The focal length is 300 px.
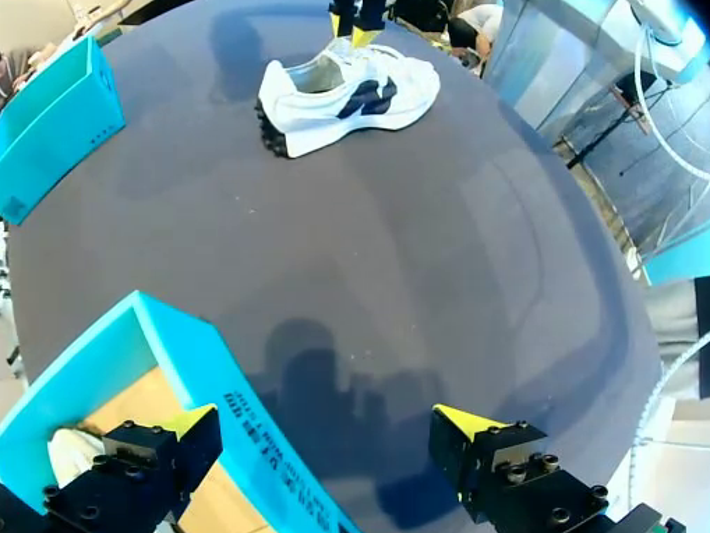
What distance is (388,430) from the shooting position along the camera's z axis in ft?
0.871

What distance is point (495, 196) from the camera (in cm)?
38.3

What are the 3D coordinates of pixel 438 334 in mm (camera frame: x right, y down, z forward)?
(92, 71, 306)

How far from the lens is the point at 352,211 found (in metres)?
0.341

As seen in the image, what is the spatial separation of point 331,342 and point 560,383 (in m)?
0.316

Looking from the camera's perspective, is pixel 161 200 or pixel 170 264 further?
pixel 161 200

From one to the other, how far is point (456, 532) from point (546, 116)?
3.341 ft

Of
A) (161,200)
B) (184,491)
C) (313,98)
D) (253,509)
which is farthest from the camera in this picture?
(161,200)

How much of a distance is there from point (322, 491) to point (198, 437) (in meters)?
0.219

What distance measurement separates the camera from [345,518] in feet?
0.709

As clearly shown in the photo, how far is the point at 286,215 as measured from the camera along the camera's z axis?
0.329m

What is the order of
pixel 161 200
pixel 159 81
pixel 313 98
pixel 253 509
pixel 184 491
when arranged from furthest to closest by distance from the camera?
pixel 159 81 > pixel 161 200 > pixel 313 98 > pixel 253 509 > pixel 184 491

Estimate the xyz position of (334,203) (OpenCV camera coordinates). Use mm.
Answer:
(-24, -75, 342)

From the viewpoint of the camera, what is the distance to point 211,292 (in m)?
0.289

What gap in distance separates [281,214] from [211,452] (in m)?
0.278

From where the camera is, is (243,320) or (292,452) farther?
(243,320)

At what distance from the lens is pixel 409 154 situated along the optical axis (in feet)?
1.261

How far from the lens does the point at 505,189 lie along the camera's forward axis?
0.392 m

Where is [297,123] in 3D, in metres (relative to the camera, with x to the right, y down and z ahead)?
(-0.063, -0.171, 0.316)

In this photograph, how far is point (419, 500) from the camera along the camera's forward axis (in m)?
0.241

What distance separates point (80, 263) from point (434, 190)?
0.494 meters

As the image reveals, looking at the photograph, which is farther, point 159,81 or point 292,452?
point 159,81

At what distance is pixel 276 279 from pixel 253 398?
0.124 meters
